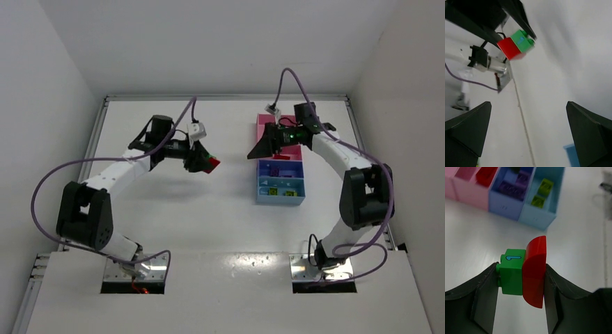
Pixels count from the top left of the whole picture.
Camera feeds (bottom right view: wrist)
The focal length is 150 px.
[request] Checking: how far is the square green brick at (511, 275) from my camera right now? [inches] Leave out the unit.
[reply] 5
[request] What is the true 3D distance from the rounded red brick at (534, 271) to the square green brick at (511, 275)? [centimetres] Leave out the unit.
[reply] 2
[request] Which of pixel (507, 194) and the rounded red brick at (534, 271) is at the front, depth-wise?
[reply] rounded red brick at (534, 271)
